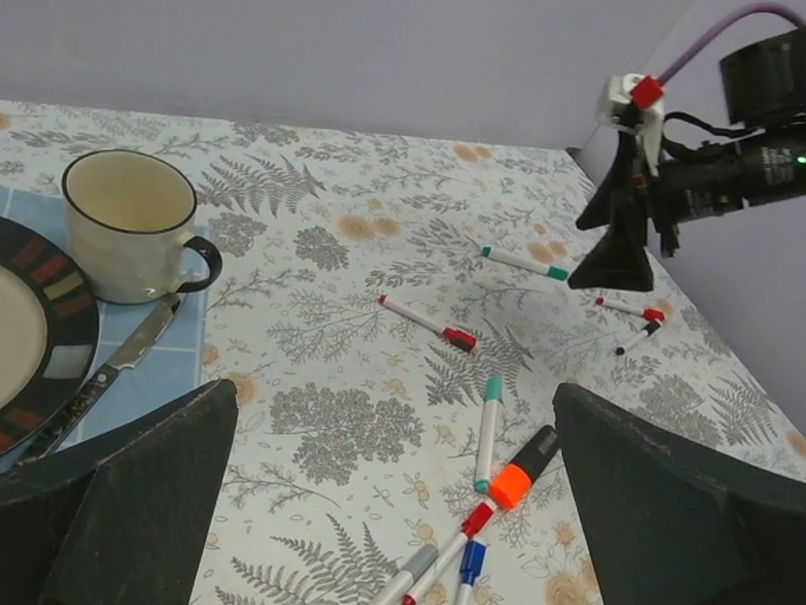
[request] Is the cream mug more than 3.6 cm in width?
[reply] yes
[request] i need the depth for the knife
Give it in cm.
[reply] approx. 40.4 cm
[request] how far apart the orange cap seen at 508,490 and the cream mug seen at 131,204
Give it in cm.
[reply] approx. 37.7 cm
[request] Tell me how far it is between the knife seen at 131,351 and the blue cap seen at 473,555. Give it in cm.
[reply] approx. 29.8 cm
